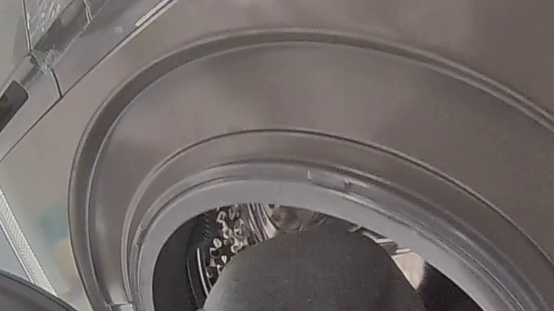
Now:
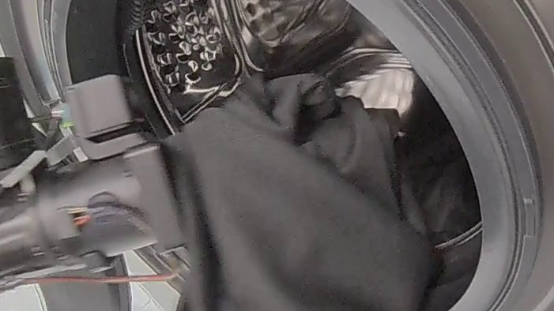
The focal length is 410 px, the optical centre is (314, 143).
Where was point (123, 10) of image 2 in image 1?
[194, 235]
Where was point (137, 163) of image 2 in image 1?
moved
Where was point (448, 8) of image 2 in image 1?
[486, 258]
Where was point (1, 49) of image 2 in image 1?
[61, 254]
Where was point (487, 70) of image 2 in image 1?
[515, 293]
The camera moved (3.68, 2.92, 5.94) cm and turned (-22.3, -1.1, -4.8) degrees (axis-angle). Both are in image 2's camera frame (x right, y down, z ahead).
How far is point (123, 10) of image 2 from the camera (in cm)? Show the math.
In image 1: (194, 235)
Lens distortion: too large to triangulate
Estimated depth: about 27.1 cm
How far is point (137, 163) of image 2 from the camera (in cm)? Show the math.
In image 1: it moved, so can't triangulate
Estimated depth: about 18.5 cm
